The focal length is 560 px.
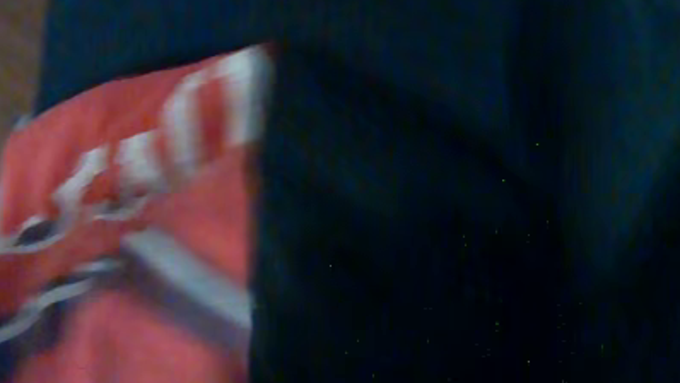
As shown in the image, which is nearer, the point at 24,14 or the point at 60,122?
the point at 60,122

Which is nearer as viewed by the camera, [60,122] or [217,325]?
[217,325]

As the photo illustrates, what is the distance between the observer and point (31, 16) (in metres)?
0.199

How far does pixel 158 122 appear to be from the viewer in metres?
0.109

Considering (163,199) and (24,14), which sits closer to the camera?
(163,199)

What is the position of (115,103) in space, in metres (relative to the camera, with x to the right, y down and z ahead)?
(-0.046, -0.018, 0.119)

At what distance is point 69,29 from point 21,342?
0.297 feet

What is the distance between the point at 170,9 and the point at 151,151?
1.89 inches

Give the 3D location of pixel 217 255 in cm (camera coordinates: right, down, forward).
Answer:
(-1.9, 1.0, 8.9)

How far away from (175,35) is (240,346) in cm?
8.0

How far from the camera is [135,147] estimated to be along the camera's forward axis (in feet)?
0.357

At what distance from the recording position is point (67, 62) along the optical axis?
14.3cm

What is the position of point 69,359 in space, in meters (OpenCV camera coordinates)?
(-0.040, 0.025, 0.087)

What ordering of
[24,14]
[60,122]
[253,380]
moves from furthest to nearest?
[24,14] > [60,122] > [253,380]

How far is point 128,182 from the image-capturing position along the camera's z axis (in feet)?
0.346

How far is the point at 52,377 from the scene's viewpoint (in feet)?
0.284

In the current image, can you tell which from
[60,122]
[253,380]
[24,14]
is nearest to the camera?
[253,380]

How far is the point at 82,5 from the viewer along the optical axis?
14.9 centimetres

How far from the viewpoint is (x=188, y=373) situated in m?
0.085

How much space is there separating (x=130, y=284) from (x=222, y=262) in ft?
0.046

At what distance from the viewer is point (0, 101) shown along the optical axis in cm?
20.4

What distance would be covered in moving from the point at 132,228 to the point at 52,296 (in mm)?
15
